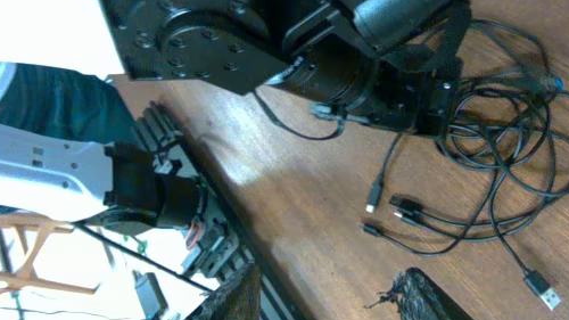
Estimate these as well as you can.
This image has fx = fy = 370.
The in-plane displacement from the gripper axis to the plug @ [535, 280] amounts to 166 millimeters to the right and 154 millimeters down.
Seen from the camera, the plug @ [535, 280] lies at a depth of 303 millimeters.
